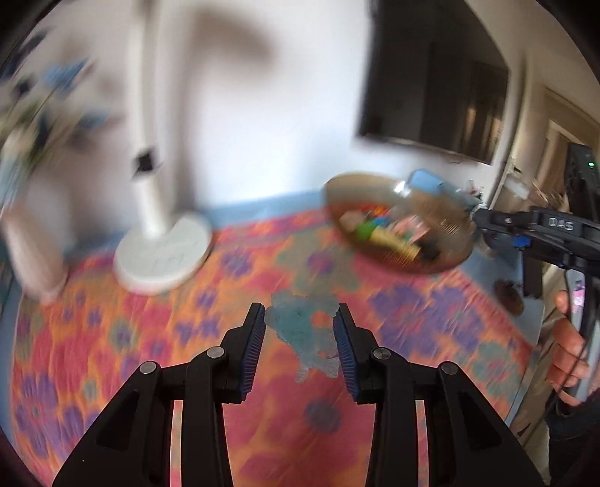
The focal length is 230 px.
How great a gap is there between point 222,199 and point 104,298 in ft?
0.950

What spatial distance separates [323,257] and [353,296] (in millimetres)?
79

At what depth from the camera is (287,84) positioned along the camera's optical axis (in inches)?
13.57

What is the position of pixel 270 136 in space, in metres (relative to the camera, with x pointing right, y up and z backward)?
(-0.051, 0.216, -0.399)

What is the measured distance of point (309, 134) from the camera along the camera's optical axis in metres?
0.434

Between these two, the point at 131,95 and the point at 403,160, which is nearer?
the point at 131,95

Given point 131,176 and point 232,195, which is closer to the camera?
point 131,176

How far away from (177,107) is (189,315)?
12.49 inches

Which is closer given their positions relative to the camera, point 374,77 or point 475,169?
point 374,77

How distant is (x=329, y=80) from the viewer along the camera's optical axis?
0.368 metres

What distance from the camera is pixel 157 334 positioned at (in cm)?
20.8

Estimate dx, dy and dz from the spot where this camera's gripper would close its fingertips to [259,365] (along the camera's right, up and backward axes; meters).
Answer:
(-0.037, -0.077, -0.072)

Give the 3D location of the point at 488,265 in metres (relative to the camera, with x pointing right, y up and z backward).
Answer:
(0.422, -0.033, -0.379)

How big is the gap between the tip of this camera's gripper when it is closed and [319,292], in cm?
15.7

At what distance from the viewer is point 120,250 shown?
10.80 inches

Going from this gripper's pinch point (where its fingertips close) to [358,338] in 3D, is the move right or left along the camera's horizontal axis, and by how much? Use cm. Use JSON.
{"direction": "right", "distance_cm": 2.5}

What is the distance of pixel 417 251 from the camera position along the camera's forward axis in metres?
0.312

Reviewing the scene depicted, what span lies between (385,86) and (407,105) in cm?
8.1

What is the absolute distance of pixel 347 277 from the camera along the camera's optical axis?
0.308m

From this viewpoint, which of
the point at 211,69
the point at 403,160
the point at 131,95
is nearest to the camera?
the point at 131,95

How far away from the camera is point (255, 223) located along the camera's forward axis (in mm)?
379

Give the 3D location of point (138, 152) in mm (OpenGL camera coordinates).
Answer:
(-213, 130, -234)

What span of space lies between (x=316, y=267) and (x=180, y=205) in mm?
283

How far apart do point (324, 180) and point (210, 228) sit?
0.295 meters

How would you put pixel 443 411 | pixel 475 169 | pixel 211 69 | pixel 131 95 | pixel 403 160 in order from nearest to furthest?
pixel 443 411, pixel 131 95, pixel 211 69, pixel 403 160, pixel 475 169

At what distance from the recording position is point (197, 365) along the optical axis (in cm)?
6.7

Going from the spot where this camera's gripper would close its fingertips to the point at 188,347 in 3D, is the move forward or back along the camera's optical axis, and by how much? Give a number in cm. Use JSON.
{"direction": "forward", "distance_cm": 7.3}
